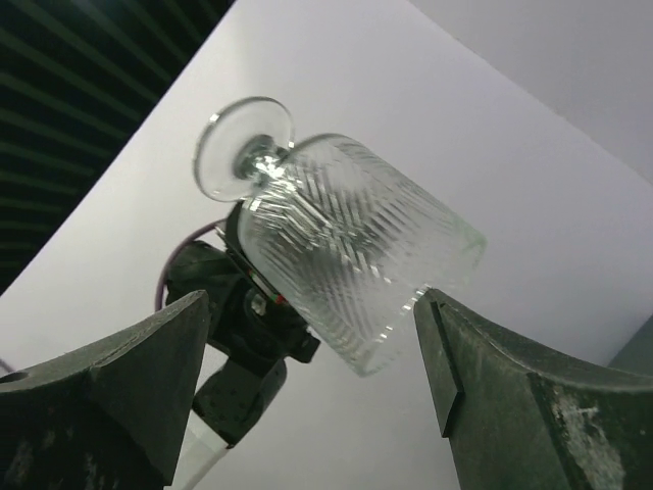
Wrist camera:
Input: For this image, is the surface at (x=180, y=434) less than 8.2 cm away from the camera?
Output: no
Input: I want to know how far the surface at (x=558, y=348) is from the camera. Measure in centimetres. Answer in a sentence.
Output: The surface at (x=558, y=348) has a depth from the camera of 64.4 cm.
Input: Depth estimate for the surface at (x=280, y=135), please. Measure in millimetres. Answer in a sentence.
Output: The surface at (x=280, y=135) has a depth from the camera of 200 mm.
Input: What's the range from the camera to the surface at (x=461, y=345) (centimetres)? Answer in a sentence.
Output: The depth of the surface at (x=461, y=345) is 10.0 cm.
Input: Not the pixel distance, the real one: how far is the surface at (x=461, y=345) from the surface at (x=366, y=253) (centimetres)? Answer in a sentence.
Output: A string stretched from the surface at (x=461, y=345) to the surface at (x=366, y=253) would measure 3.7 cm.
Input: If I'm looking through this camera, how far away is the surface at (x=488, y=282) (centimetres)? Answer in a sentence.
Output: From where the picture was taken, the surface at (x=488, y=282) is about 66.2 cm away.
